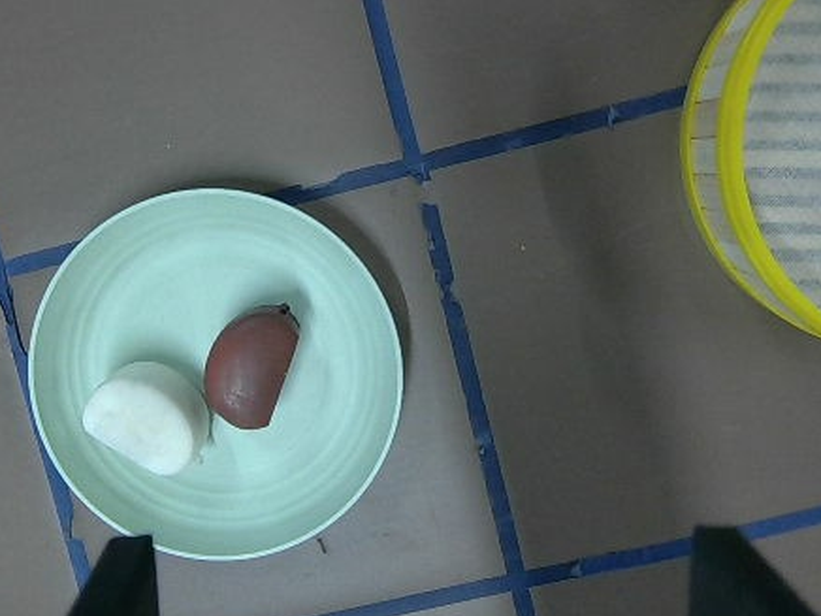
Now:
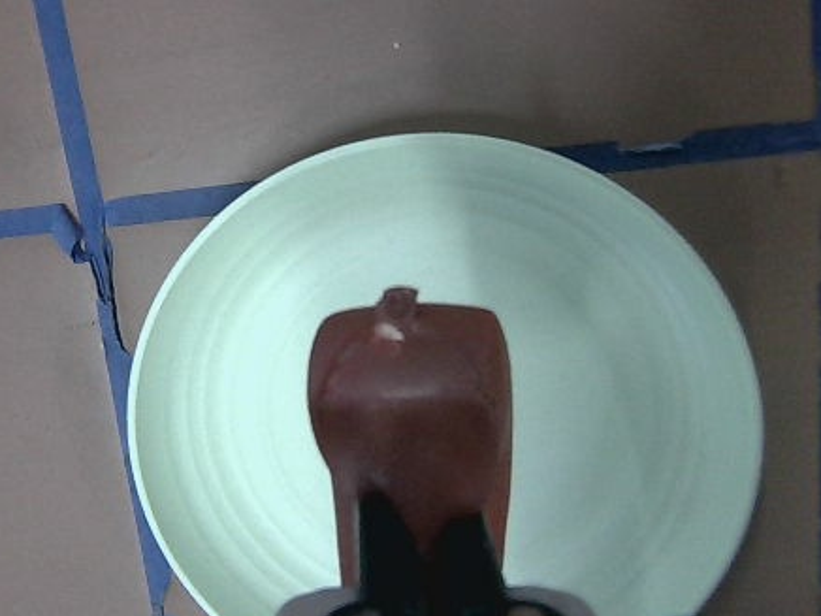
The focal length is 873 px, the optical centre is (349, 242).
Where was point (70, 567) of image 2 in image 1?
[3, 513]
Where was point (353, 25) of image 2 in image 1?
[141, 137]
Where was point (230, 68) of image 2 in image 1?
[73, 170]
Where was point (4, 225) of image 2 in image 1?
out of view
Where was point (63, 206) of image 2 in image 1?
out of view
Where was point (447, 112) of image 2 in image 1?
[203, 180]
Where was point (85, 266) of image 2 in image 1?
out of view
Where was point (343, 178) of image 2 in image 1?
[143, 223]
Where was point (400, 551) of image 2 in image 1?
on the gripper
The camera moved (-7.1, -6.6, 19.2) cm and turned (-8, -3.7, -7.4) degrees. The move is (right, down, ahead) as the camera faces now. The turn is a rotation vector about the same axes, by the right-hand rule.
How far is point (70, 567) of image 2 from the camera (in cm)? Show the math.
Same point in image 1: (3, 513)
Lens distortion: small
With the camera's turn undone = (3, 513) rotated by (8, 3.7, 7.4) degrees = (53, 339)
Parallax in y = 339 - 567 = -228 px
Pixels from centre = 339 - 242 = 97 px
Depth = (focal length * move down - pixels from centre * move ahead) / parallax = (873 * (-6.6) - 97 * 19.2) / (-228) = (-5761.8 - 1862.4) / (-228) = -7624.2 / (-228) = 33.4 cm
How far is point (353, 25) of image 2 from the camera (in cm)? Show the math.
Same point in image 1: (141, 137)
Lens distortion: small
With the camera's turn undone = (141, 137) rotated by (8, 3.7, 7.4) degrees = (218, -10)
Parallax in x = 218 - 353 = -135 px
Pixels from centre = 218 - 349 = -131 px
Depth = (focal length * move right - pixels from centre * move ahead) / parallax = (873 * (-7.1) - (-131) * 19.2) / (-135) = (-6198.3 - (-2515.2)) / (-135) = -3683.1 / (-135) = 27.3 cm
